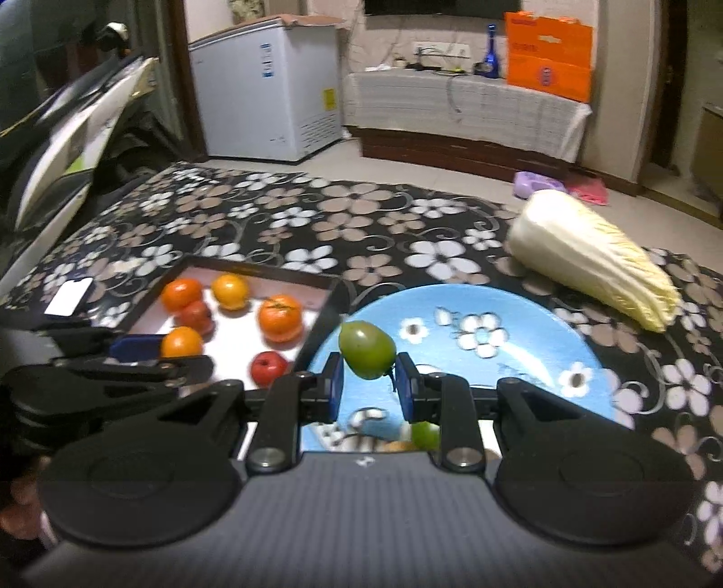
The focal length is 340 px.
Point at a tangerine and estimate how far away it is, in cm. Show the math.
Pixel: (279, 313)
Endpoints: (278, 295), (281, 342)
Apparent size = sqrt((281 - 278)**2 + (342 - 295)**2) = 47 px
Real size ~ 3.8 cm
Distance from the camera = focal length * real size / apparent size = 340 * 3.8 / 47 = 27.5 cm
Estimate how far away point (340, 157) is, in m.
1.894
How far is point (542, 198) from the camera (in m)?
0.294
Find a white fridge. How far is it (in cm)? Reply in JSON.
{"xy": [265, 78], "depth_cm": 153.8}
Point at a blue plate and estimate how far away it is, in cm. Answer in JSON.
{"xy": [478, 334], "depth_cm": 25.9}
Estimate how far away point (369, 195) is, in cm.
48.1
